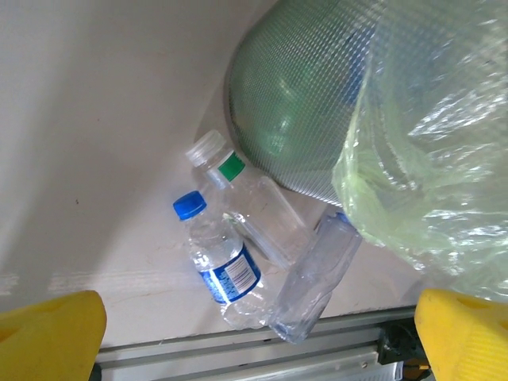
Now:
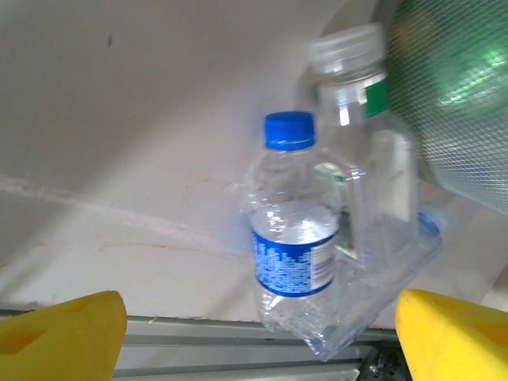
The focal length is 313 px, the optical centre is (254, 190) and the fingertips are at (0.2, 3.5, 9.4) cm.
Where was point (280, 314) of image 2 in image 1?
[234, 317]
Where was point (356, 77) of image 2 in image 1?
[213, 162]
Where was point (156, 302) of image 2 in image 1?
[159, 330]
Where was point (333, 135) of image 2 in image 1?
[222, 196]
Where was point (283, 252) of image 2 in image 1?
[210, 276]
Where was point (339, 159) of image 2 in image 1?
[227, 209]
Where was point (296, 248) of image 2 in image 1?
[216, 271]
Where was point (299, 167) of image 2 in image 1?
[216, 219]
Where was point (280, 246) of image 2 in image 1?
[207, 273]
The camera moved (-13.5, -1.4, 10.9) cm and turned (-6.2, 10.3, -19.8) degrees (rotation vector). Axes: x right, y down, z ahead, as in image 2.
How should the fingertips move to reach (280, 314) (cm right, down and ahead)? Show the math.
Match in image 1: (234, 317)
Lens distortion: small
Without the rotation = (234, 317) rotated by (6.2, -10.3, 19.8) degrees = (142, 260)
Disparity in x = 142 − 280 = -138 px
Pixels from centre = 142 − 254 = -112 px
Depth = (focal length × move right − pixels from centre × move ahead) ÷ disparity = (313 × (-13.5) − (-112) × 10.9) ÷ (-138) = (-4225.5 − (-1220.8)) ÷ (-138) = -3004.7 ÷ (-138) = 21.8 cm
Right of the camera = (x − centre x) × depth ÷ focal length = (280 − 254) × 21.8 ÷ 313 = 1.8 cm
Down from the camera = (y − centre y) × depth ÷ focal length = (314 − 190) × 21.8 ÷ 313 = 8.6 cm
From the fingertips = (right, down, depth) − fingertips = (1.8, 8.6, 21.8) − (0.2, 3.5, 9.4) = (1.6, 5.1, 12.4) cm
Between the fingers? no
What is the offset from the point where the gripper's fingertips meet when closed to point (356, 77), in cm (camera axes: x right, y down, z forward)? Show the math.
Match in image 1: (213, 162)
Lens distortion: small
Without the rotation = (213, 162) rotated by (6.2, -10.3, 19.8) degrees = (172, 103)
Disparity in x = 172 − 356 = -184 px
Pixels from centre = 172 − 254 = -82 px
Depth = (focal length × move right − pixels from centre × move ahead) ÷ disparity = (313 × (-13.5) − (-82) × 10.9) ÷ (-184) = (-4225.5 − (-893.8)) ÷ (-184) = -3331.7 ÷ (-184) = 18.1 cm
Right of the camera = (x − centre x) × depth ÷ focal length = (356 − 254) × 18.1 ÷ 313 = 5.9 cm
Down from the camera = (y − centre y) × depth ÷ focal length = (77 − 190) × 18.1 ÷ 313 = -6.5 cm
From the fingertips = (right, down, depth) − fingertips = (5.9, -6.5, 18.1) − (0.2, 3.5, 9.4) = (5.7, -10.0, 8.7) cm
Between the fingers? no
